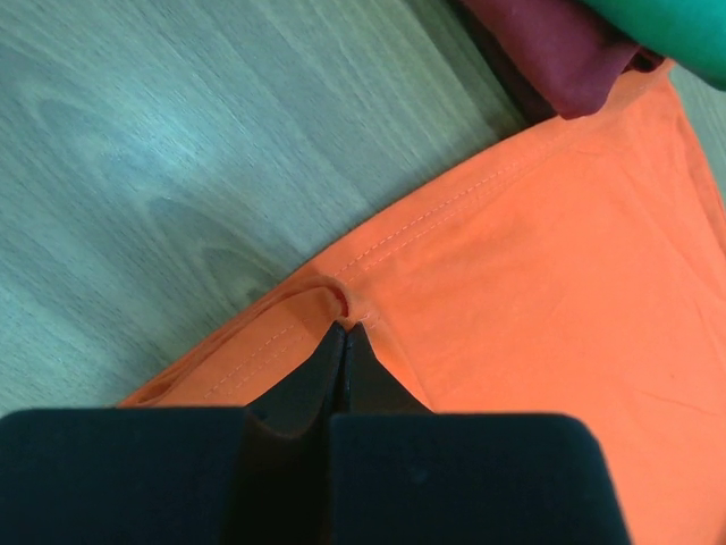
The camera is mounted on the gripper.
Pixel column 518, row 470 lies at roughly 1.2 inches from the camera.
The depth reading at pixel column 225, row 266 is 6.9 inches.
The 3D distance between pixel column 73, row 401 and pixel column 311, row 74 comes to 6.0 inches.
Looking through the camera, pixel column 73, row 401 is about 6.4 inches away.
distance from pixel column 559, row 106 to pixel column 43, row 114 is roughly 7.1 inches
